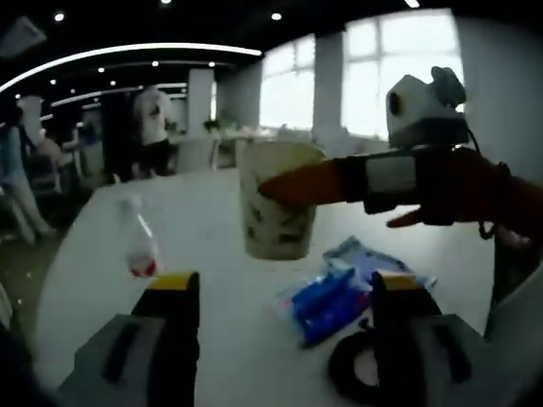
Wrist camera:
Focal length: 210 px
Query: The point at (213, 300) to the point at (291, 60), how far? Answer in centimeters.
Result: 411 centimeters
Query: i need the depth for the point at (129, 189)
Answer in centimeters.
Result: 75 centimeters
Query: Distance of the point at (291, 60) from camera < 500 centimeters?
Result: yes
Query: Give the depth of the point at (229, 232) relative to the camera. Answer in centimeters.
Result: 49 centimeters
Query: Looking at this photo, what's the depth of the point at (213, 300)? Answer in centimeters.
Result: 29 centimeters
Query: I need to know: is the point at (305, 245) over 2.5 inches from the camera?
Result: yes
